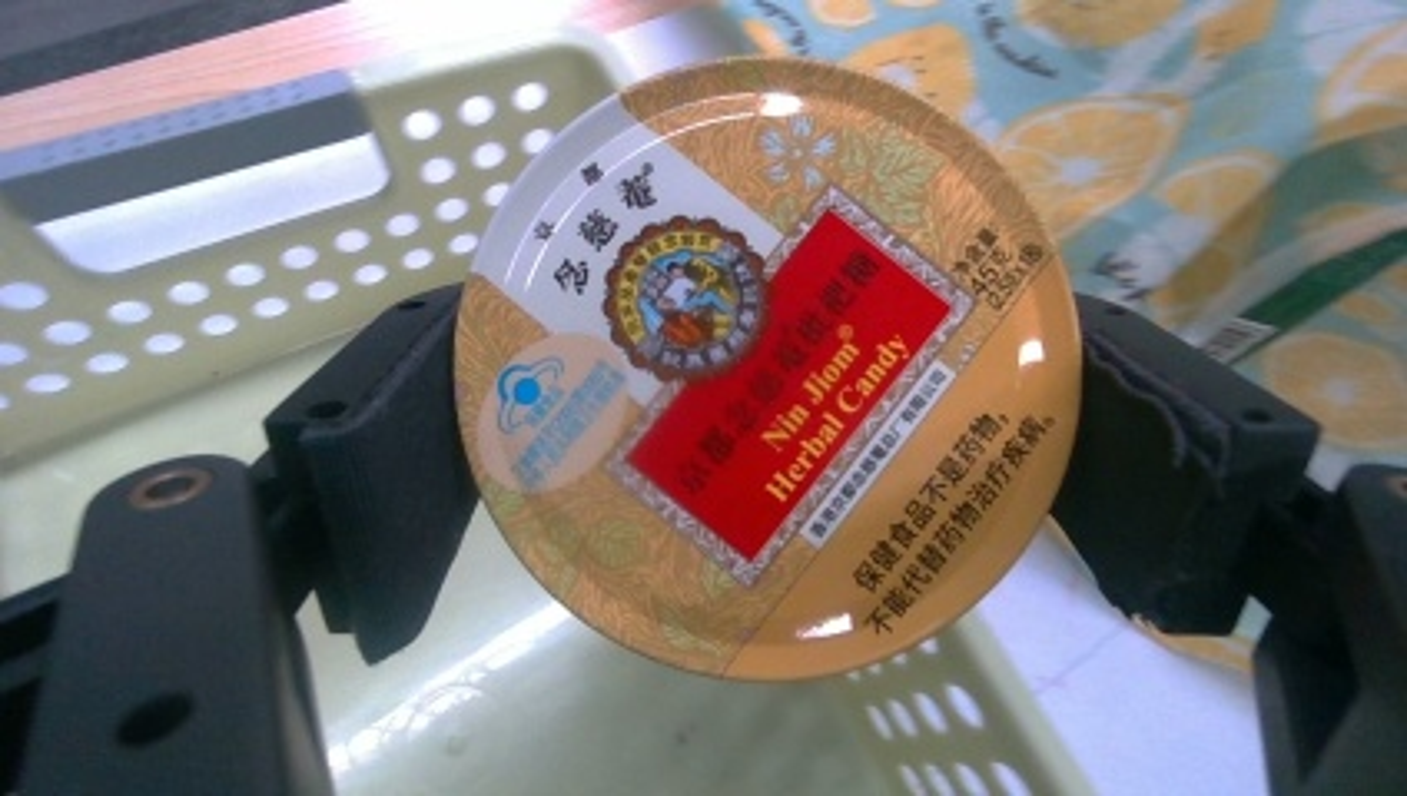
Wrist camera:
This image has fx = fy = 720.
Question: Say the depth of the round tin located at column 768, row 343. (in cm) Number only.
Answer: 6.9

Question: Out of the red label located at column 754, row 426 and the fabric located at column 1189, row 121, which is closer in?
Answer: red label

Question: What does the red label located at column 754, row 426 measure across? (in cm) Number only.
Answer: 1.3

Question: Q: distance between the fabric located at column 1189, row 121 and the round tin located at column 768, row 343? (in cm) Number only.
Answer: 16.9

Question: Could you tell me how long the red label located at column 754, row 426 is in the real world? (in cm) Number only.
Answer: 3.1

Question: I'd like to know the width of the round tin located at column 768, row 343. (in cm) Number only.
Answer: 6.1

